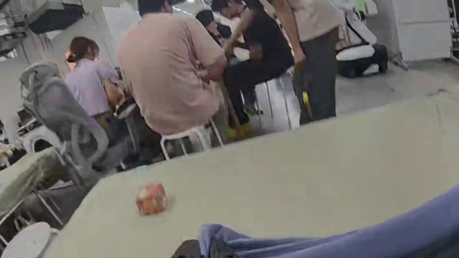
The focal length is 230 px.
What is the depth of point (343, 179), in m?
0.50
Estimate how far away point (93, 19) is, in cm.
497.1
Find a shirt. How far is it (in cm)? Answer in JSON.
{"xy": [161, 53], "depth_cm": 107.5}
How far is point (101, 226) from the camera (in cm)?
66.9
